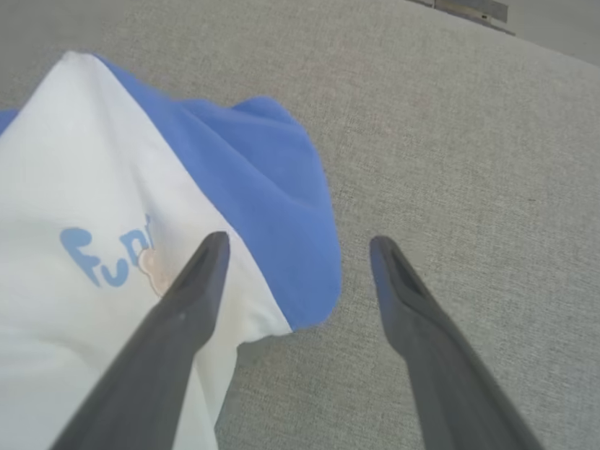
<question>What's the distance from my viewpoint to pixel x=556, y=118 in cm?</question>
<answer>22.8</answer>
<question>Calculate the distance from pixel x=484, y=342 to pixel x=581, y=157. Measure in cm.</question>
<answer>13.6</answer>
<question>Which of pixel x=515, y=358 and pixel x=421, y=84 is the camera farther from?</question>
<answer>pixel x=421, y=84</answer>
